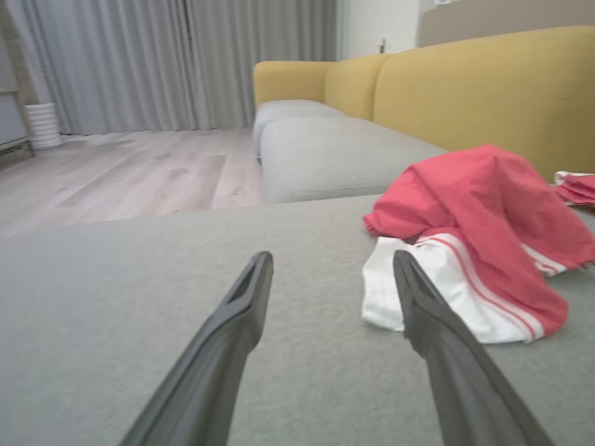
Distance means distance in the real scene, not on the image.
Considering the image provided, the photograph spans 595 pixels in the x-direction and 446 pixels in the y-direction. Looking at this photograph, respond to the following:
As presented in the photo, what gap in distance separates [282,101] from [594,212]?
242.5 centimetres

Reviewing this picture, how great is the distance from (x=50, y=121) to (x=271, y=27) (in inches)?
87.86

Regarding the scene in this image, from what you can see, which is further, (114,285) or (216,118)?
(216,118)

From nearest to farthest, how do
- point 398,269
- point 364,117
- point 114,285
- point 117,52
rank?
point 398,269
point 114,285
point 364,117
point 117,52

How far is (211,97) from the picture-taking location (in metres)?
3.486

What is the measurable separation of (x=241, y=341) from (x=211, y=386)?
15 mm

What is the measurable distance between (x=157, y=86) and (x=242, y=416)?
12.548ft

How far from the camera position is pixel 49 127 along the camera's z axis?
2735mm

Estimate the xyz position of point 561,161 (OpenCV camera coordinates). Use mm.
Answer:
(619, -146, 644)

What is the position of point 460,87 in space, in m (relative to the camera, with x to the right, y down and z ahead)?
(0.505, -0.423, 0.902)

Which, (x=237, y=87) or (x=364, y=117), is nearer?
(x=364, y=117)

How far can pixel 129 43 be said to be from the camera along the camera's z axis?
3.186m

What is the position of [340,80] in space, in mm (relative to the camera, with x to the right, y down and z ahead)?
(312, -1021, 2188)

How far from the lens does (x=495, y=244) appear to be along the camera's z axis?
216mm

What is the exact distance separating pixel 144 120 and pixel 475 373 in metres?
3.983

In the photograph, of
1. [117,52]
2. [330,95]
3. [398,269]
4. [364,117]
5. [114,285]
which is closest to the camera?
[398,269]

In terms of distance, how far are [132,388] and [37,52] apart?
4150 mm

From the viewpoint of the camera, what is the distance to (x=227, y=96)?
3.502 meters

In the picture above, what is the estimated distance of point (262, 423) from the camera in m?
0.166

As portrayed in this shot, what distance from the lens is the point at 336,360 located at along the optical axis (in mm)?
196

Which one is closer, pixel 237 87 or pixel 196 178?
pixel 196 178

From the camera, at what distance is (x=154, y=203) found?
5.025ft

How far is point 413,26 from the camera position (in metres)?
1.723
